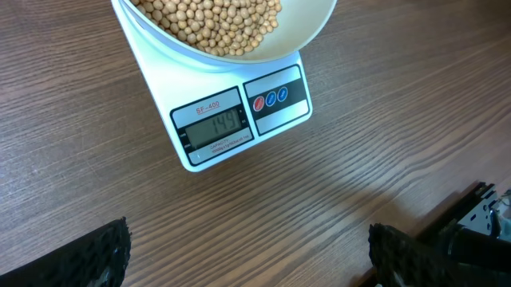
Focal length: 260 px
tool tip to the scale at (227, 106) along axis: 16.3 cm
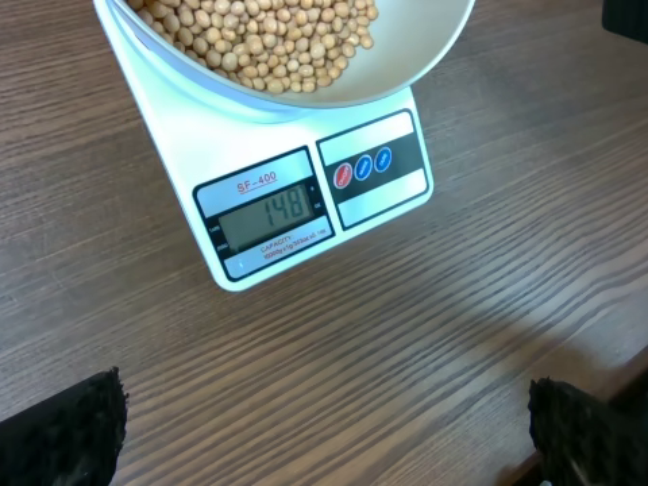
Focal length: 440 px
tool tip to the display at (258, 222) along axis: 15.0 cm
